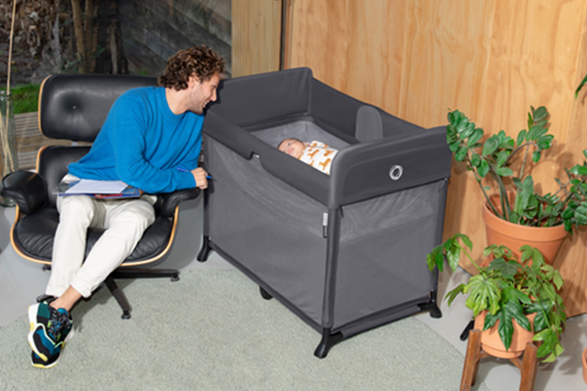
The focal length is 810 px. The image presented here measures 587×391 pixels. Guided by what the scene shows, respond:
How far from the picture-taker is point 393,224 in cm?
310

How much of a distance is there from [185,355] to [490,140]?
4.62ft

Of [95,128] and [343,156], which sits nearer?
[343,156]

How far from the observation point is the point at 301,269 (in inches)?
124

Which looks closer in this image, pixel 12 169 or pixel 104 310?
pixel 104 310

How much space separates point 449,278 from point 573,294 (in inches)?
22.8

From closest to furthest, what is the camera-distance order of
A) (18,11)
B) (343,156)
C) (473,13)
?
(343,156) < (473,13) < (18,11)

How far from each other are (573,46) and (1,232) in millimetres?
2802

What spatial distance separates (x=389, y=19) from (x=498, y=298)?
1.68 m

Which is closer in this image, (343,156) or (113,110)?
(343,156)

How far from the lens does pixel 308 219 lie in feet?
9.97

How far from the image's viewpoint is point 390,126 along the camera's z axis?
338 centimetres

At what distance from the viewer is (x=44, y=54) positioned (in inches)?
169

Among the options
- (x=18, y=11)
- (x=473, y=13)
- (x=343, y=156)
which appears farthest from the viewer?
(x=18, y=11)

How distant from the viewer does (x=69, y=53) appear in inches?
171

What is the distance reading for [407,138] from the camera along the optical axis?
2.96 metres

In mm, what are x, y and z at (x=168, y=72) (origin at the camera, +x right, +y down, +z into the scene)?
(-516, -511, 3316)

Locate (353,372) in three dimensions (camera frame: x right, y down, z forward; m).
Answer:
(0.22, 0.66, 3.07)

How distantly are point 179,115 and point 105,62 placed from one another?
1231 mm

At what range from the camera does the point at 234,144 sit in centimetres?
332

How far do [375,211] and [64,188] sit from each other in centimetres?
136

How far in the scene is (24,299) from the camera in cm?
347

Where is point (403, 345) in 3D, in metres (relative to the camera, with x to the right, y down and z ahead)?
(0.43, 0.59, 3.24)
